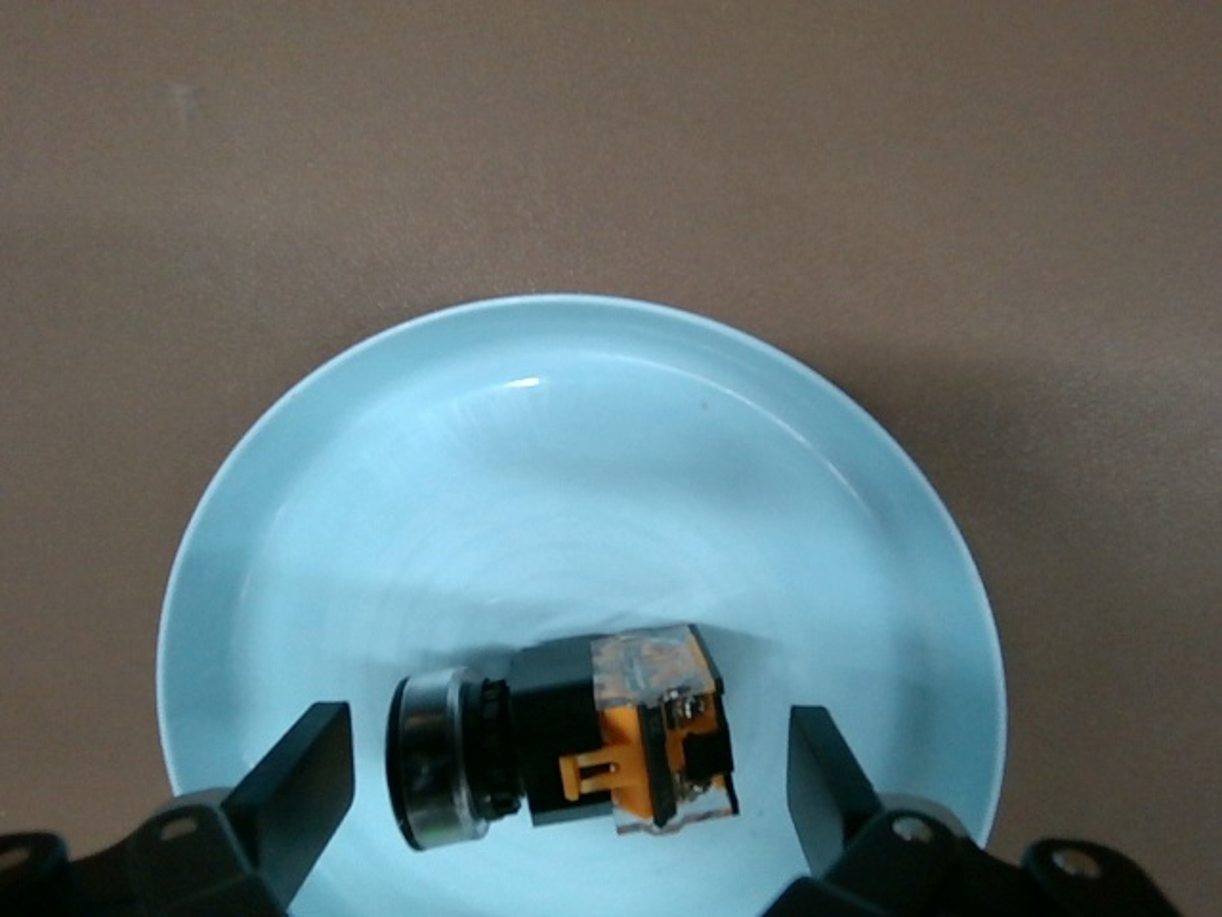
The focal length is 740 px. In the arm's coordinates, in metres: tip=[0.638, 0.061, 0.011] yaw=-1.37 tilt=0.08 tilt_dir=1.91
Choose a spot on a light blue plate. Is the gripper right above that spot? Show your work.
Light blue plate: pixel (527, 469)
Going straight down, the gripper lands at: (570, 746)
Offset right in the image ~ -0.009 m
Offset up in the image ~ 0.062 m
Image right, in the arm's axes = (cos(yaw), sin(yaw)) = (cos(-1.37), sin(-1.37)) = (0.199, -0.980)
Image up, in the arm's axes = (-sin(yaw), cos(yaw)) = (0.980, 0.199)
Move = offset right * image right + offset up * image up = -0.009 * (0.199, -0.980) + 0.062 * (0.980, 0.199) = (0.059, 0.021) m
Goal = tip + move = (0.638, 0.061) + (0.059, 0.021) = (0.697, 0.082) m
Distance to move = sqrt(0.059**2 + 0.021**2) = 0.063 m
Lined up (within 0.02 m)? 0.063 >= 0.02, so no
